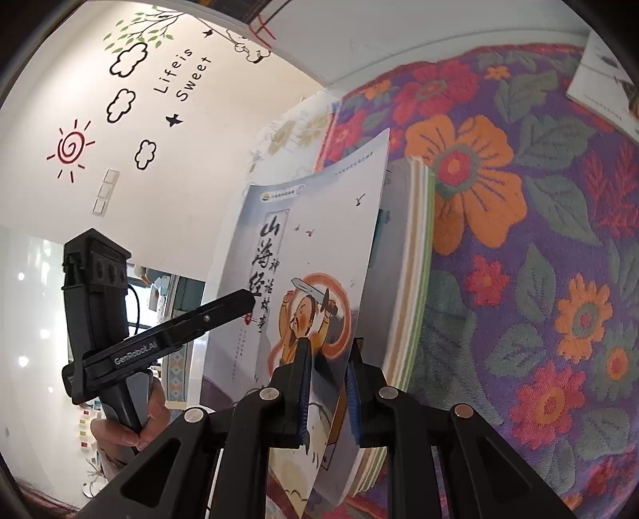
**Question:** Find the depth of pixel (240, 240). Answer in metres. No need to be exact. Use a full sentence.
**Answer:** Seen from the camera, pixel (240, 240) lies at a depth of 0.23 m.

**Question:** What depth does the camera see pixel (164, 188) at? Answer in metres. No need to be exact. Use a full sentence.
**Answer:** Pixel (164, 188) sits 1.07 m from the camera.

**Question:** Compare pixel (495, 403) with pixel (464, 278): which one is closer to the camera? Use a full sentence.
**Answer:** Of the two, pixel (495, 403) and pixel (464, 278), the one nearest the camera is pixel (495, 403).

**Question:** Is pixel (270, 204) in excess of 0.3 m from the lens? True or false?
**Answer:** False.

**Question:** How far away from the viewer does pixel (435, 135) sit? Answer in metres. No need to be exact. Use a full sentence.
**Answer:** The z-distance from the camera to pixel (435, 135) is 0.16 m.

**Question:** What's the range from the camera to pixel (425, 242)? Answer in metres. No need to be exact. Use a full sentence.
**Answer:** In camera coordinates, pixel (425, 242) has a depth of 0.13 m.

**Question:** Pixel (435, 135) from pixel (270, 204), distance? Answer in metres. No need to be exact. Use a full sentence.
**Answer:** Pixel (435, 135) and pixel (270, 204) are 0.16 m apart.

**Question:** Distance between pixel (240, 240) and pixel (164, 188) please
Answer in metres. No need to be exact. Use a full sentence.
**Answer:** Pixel (164, 188) lies at a distance from pixel (240, 240) of about 1.24 m.

